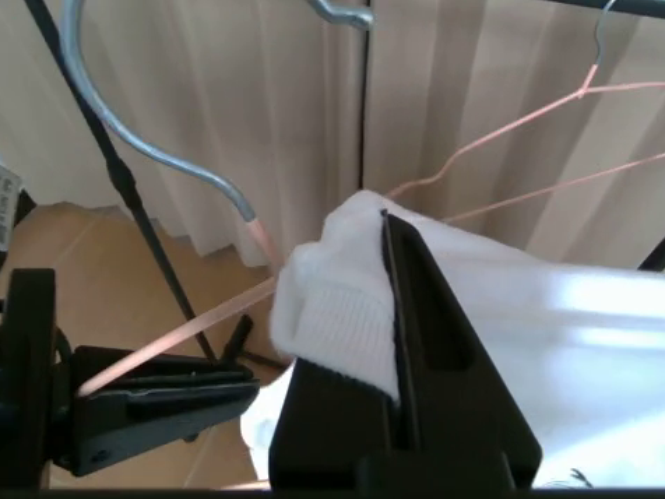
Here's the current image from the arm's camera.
Q1. Tell me the distance from the camera to the point at x=288, y=236.
A1. Around 127.5 cm.

Q2. Distance, the point at x=288, y=236 to the point at x=570, y=151?
A2. Just about 74.4 cm.

Q3. Where along the depth axis is the point at x=218, y=81, counting from the camera?
A3. Approximately 85.6 cm.

Q4. How far is the point at x=442, y=115 from the point at x=37, y=220?
A4. roughly 164.8 cm

